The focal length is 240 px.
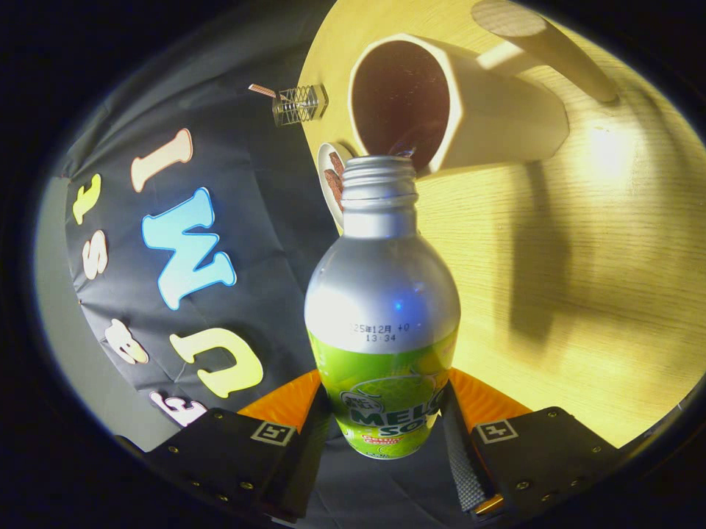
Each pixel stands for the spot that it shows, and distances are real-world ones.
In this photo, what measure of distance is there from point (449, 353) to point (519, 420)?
47 millimetres

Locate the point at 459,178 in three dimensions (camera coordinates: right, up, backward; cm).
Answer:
(10.5, 10.4, -21.5)

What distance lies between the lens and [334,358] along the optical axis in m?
0.09

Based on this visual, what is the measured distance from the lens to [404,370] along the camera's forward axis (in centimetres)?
8.0

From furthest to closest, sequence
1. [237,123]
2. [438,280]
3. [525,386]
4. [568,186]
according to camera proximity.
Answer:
[237,123], [525,386], [568,186], [438,280]

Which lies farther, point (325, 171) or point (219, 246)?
point (219, 246)

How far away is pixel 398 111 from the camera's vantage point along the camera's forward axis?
0.423 feet

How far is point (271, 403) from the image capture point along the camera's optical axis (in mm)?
94

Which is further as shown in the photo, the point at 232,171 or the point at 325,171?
the point at 232,171

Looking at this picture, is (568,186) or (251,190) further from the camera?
(251,190)

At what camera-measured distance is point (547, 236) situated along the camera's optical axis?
150 millimetres

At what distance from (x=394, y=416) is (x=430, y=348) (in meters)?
0.05

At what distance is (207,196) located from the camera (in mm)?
653

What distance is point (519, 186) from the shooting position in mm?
155

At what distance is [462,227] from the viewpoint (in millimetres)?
246

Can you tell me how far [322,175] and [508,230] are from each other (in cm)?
48.8

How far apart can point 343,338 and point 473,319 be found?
27.4cm

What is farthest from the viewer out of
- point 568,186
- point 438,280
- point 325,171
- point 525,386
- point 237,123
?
point 237,123

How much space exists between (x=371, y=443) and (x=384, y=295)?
0.362 ft

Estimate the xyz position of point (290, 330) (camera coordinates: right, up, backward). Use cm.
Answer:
(-20.9, -24.5, -74.5)

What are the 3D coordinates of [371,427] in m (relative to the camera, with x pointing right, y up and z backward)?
(0.006, -0.094, -0.095)

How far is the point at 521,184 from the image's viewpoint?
15.3 cm

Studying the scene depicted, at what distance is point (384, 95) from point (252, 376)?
919mm
